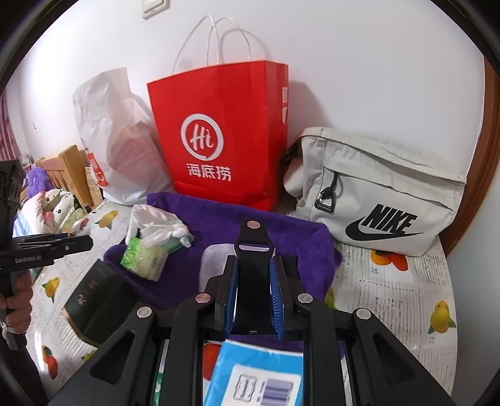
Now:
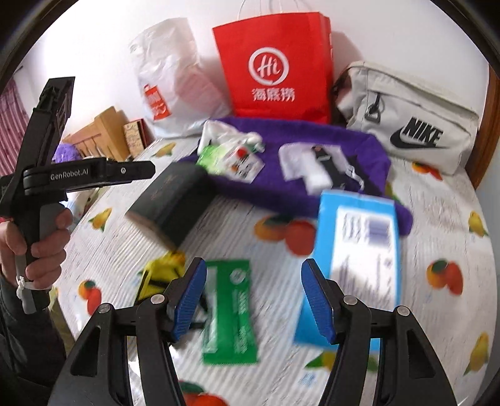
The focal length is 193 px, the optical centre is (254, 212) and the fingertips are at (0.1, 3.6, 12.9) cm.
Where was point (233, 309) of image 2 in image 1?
out of view
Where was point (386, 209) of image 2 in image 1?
[296, 366]
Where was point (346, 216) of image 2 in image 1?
[241, 377]
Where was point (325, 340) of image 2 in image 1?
out of view
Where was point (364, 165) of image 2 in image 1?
[304, 271]
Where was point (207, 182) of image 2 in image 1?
[126, 289]
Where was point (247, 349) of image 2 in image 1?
out of view
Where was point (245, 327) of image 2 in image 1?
out of view
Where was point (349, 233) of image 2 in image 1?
[240, 393]
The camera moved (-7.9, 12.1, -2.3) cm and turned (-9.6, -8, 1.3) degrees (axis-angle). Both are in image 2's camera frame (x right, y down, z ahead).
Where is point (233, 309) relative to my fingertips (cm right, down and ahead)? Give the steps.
Match in image 1: out of view, so can't triangulate
Depth by eye ~ 18.4 cm
Right of the camera ~ -2.1 cm
Down from the camera ~ 10.3 cm
Offset = (right, down, depth) - fingertips = (-2.1, 10.3, 18.4) - (0.1, 3.6, 12.9) = (-2.2, 6.7, 5.5) cm
Between the fingers? no
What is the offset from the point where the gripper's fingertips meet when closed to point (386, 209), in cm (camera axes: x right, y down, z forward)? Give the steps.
Match in image 1: (296, 366)
Lens distortion: too large to triangulate
Depth by eye ~ 17.0 cm
Right of the camera ~ 14.1 cm
Down from the camera ~ -0.4 cm
Offset = (right, down, depth) - fingertips = (14.1, -0.4, 17.0) - (0.1, 3.6, 12.9) = (14.0, -4.0, 4.1) cm
Between the fingers? no
